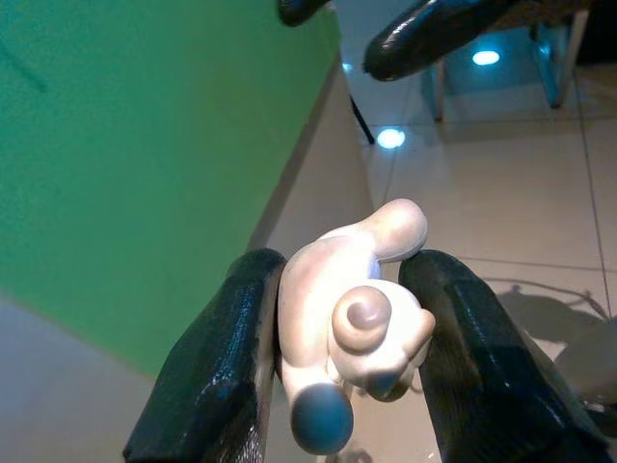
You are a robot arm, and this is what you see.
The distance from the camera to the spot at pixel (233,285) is 8 cm.
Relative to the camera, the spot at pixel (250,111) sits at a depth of 43 cm.
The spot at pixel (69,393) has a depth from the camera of 26 cm.
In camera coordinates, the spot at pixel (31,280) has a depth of 23 cm.
